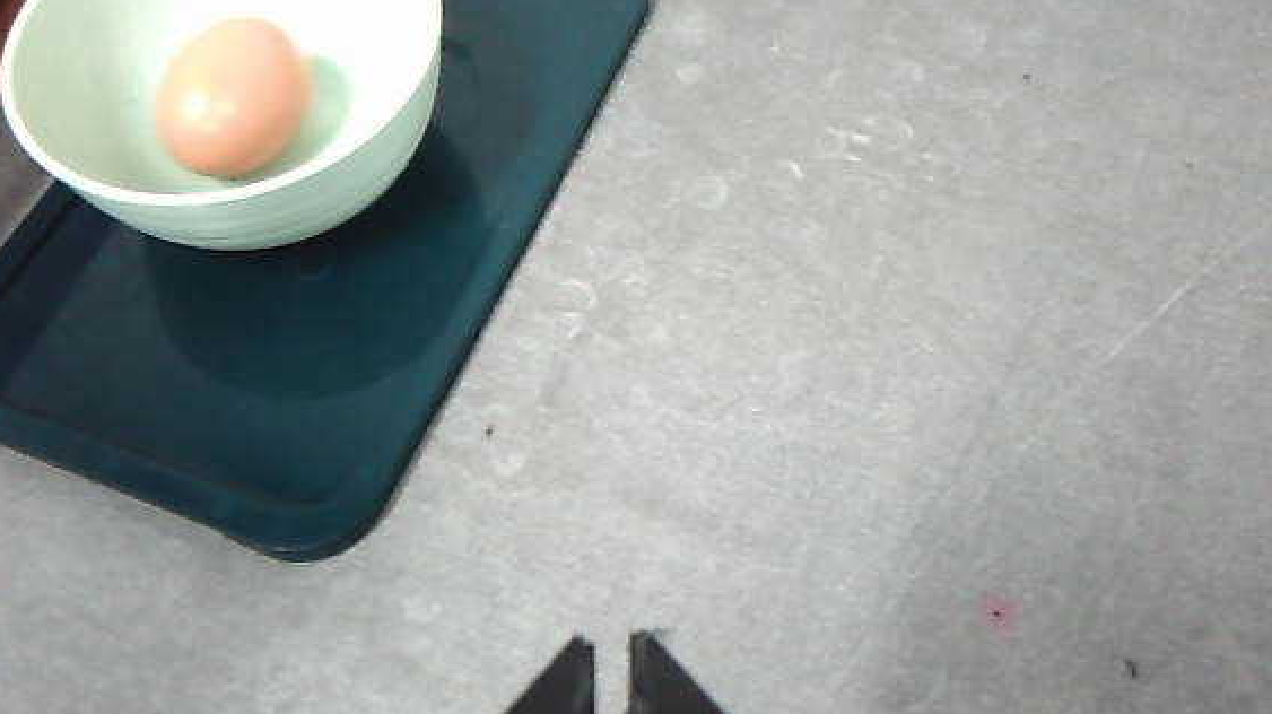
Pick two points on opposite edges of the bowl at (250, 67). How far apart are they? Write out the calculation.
Actual size ≈ 12.1 cm
Opposite edges: (1, 67), (437, 67)
Size in pixels = 437 - 1 = 436 px
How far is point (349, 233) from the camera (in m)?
0.352
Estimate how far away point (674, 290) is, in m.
0.341
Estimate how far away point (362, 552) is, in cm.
30.4
